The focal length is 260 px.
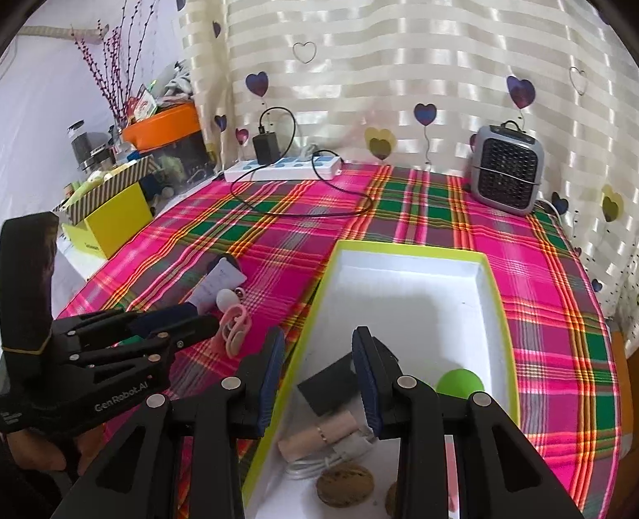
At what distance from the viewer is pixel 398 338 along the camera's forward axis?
19.3 cm

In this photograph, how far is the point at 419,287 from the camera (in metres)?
0.23

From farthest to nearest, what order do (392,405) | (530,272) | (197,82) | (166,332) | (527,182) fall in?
(197,82), (527,182), (530,272), (166,332), (392,405)

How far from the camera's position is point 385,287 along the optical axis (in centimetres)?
23.8

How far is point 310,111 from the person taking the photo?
0.48 meters

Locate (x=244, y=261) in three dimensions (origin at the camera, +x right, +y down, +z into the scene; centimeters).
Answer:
(-9.0, 0.2, 29.7)

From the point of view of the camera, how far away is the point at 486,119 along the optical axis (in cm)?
33.9

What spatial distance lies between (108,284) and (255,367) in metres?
0.38

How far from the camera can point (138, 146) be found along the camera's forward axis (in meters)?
0.48

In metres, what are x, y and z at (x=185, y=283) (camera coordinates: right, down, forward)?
(-0.163, 0.028, 0.279)

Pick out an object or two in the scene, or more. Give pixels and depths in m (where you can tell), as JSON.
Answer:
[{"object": "white cable", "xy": [314, 465]}, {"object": "orange tub", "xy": [164, 121], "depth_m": 0.421}, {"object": "green ball", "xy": [459, 382], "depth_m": 0.126}, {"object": "yellow box", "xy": [110, 220], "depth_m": 0.359}]

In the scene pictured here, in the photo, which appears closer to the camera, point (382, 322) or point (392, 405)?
point (392, 405)

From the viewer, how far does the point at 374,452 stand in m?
0.13

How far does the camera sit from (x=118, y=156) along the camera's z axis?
1.655 ft

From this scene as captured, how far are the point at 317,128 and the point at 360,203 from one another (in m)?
0.24

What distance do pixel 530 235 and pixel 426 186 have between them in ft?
0.66

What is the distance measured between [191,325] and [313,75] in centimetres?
50.4

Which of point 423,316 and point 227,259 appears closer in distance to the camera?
point 423,316
